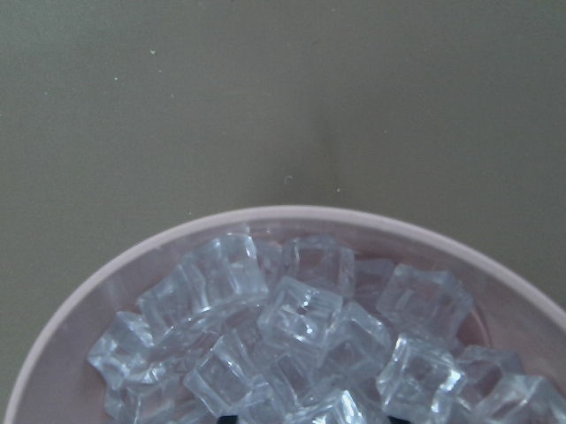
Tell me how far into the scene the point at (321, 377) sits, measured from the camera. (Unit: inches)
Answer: Around 6in.
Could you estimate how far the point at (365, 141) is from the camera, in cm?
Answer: Around 20cm.
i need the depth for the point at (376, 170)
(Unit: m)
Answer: Around 0.20m.
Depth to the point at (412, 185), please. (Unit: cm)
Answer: Around 20cm.
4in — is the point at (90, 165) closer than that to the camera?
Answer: No.
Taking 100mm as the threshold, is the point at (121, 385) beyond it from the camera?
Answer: Yes.
